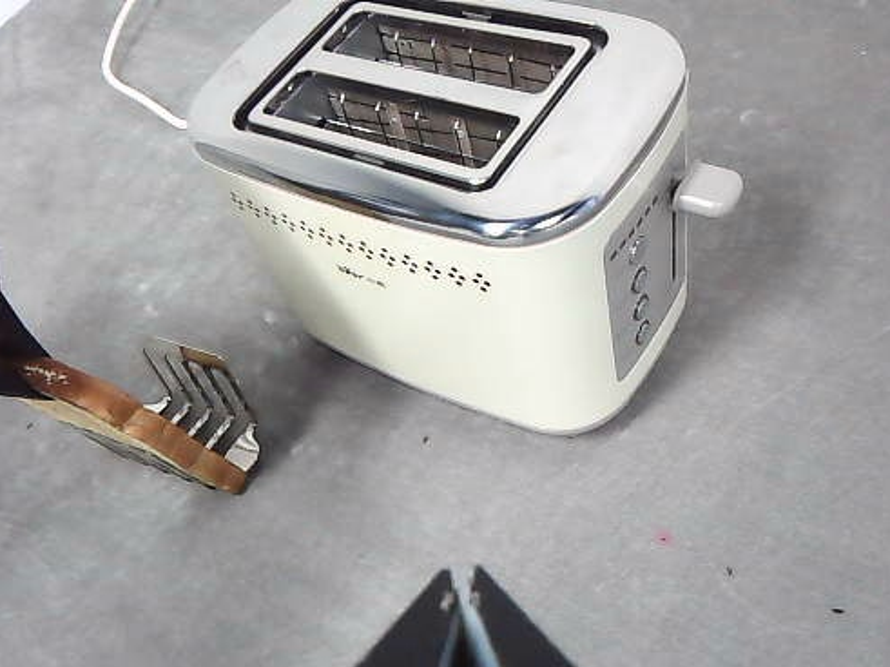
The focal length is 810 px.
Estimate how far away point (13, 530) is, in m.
0.539
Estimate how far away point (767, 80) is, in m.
0.607
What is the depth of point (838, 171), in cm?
54.6
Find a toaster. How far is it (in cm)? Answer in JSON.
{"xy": [448, 272], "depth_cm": 37.6}
